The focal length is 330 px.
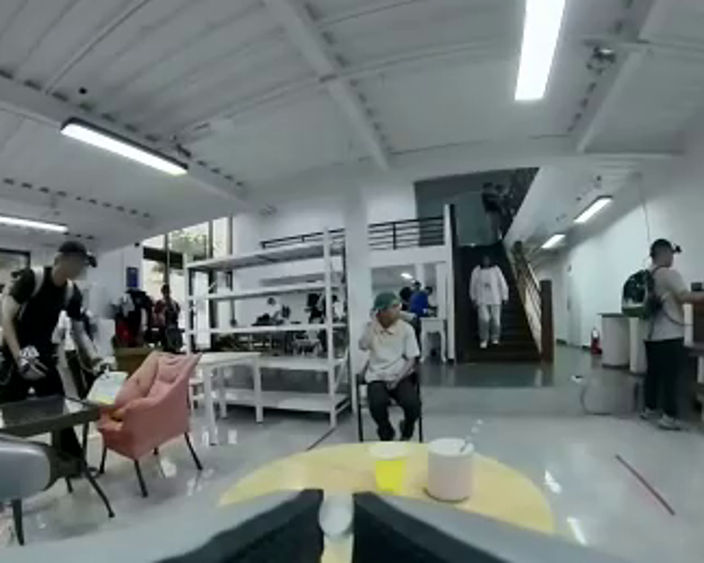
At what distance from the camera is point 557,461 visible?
6.689ft

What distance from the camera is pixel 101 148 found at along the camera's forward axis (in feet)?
9.656

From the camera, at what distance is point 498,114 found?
3.039 metres

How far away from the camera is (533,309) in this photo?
18.530ft

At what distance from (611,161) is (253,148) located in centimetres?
401.9

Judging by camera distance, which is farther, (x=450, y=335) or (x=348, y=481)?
(x=450, y=335)

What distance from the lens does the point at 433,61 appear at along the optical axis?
238.0 cm

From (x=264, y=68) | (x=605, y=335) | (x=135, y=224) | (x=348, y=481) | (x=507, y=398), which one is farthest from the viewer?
(x=135, y=224)

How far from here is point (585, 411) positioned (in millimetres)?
3032

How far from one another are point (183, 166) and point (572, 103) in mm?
3752

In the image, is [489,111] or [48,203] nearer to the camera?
[489,111]

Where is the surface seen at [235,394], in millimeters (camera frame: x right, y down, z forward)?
(-1444, 1383, 3766)

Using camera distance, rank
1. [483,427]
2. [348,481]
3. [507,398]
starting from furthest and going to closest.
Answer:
1. [507,398]
2. [483,427]
3. [348,481]

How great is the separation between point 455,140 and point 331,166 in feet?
4.959

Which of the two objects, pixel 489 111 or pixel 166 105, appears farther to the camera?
pixel 489 111

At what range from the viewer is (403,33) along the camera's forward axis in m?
2.095

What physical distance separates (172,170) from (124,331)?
4.521 m

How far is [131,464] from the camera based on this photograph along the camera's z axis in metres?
2.097

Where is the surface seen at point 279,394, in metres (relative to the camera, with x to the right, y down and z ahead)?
(-0.891, 1.377, 3.809)

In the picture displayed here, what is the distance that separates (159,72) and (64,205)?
3130 millimetres

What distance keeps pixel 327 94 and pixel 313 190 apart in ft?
5.029

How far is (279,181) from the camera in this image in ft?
14.236

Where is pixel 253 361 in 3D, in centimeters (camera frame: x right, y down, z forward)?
(-106.8, 85.5, 337.7)
